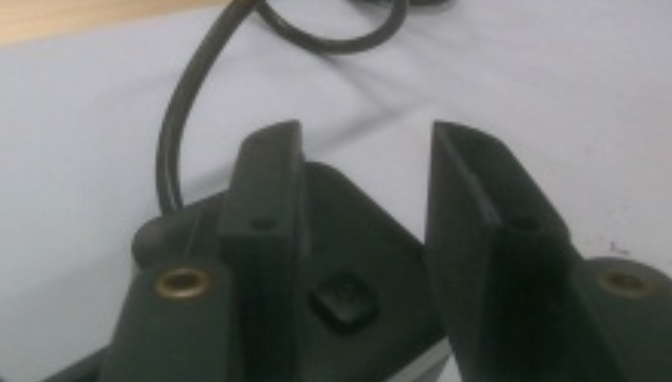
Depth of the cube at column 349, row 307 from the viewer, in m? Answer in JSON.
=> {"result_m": 0.138}
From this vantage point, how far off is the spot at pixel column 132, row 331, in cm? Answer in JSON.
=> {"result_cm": 6.6}
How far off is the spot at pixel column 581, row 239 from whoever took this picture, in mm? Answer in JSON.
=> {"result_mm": 265}
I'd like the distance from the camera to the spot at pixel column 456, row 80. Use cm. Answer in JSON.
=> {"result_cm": 33.5}
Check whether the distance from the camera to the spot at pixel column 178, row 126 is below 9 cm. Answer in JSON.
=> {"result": false}
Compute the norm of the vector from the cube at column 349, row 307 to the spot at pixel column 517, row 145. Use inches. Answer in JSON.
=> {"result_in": 7.5}
